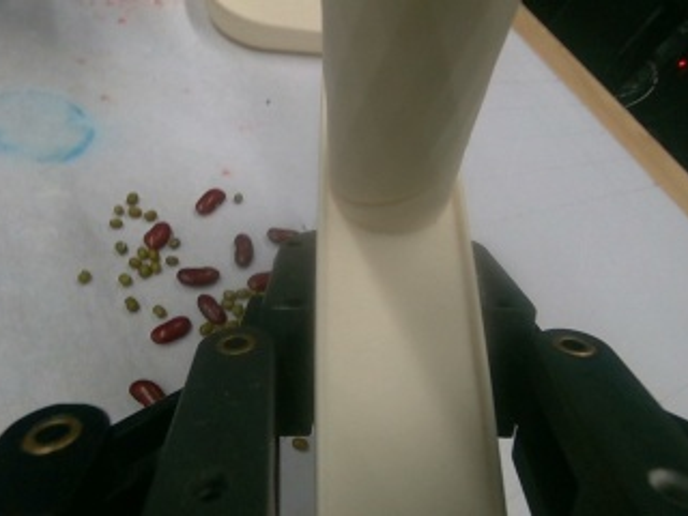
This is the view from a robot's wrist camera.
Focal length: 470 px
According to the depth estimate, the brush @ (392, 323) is 0.08 m from the camera.
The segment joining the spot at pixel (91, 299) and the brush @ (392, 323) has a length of 0.14 m.
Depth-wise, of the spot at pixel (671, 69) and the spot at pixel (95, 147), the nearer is the spot at pixel (95, 147).
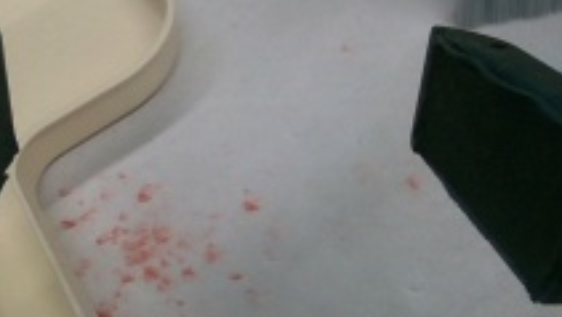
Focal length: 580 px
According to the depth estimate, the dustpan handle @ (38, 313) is 0.16 m from the camera.
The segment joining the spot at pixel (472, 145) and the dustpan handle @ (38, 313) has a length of 0.12 m.
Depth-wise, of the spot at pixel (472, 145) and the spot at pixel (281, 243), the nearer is the spot at pixel (472, 145).
